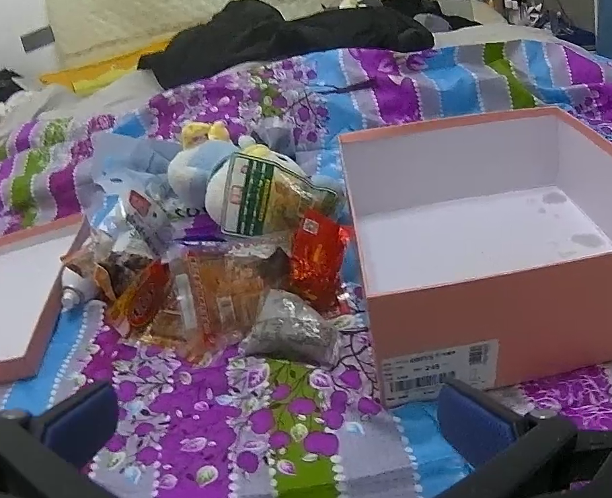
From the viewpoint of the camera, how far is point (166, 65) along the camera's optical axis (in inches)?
45.96

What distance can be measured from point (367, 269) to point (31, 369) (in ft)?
1.312

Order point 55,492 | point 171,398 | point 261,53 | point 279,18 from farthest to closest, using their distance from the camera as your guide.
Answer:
point 279,18 → point 261,53 → point 171,398 → point 55,492

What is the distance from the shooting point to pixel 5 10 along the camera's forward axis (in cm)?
184.4

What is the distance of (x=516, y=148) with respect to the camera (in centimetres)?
61.9

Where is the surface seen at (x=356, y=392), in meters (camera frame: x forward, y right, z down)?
(0.399, 0.042, 0.118)

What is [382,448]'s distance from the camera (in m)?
0.355

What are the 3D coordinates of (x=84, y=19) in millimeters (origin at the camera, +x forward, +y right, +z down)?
(1866, -954, -1018)

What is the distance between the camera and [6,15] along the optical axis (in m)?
1.858

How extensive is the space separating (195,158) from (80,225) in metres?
0.247

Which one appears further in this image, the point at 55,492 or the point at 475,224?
the point at 475,224

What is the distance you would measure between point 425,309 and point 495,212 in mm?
336

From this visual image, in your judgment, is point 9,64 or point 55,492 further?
point 9,64

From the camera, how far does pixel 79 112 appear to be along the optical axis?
110.3cm

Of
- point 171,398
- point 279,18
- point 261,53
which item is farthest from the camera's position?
point 279,18

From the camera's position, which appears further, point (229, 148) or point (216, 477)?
point (229, 148)

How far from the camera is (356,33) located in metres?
1.057

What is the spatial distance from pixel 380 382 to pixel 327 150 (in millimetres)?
538

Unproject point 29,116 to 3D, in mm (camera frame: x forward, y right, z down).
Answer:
(1228, -778, -386)

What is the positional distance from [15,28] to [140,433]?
228.3cm

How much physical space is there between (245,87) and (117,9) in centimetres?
142.3

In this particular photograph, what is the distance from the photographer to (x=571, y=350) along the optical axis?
0.358 meters

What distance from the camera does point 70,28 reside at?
1.881 m
